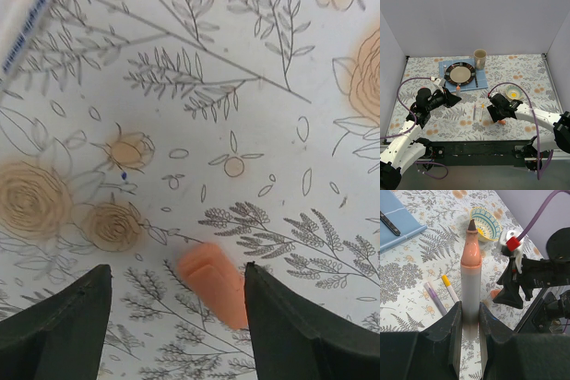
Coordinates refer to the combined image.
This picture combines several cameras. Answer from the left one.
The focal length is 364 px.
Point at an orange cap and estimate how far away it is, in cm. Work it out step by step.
Location: (212, 281)
Edge pixels: (203, 302), (237, 269)
Span in the image = sqrt((237 - 203)**2 + (302 - 269)**2) = 47 px
True span ~ 2.3 cm
Distance from the camera = focal length * true span / span in the image = 364 * 2.3 / 47 = 17.8 cm
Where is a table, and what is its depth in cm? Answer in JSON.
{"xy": [319, 120], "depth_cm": 15.5}
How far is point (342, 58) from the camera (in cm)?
14.5
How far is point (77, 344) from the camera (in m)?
0.10
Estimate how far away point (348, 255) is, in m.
0.18
